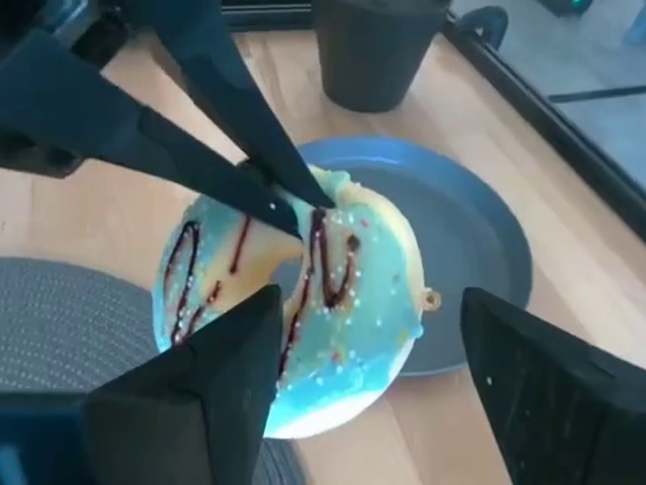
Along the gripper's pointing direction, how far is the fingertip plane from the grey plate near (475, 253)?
18 cm
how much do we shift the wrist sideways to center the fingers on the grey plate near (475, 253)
right by 9 cm
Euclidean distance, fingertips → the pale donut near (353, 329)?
1 cm
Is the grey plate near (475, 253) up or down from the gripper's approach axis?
down
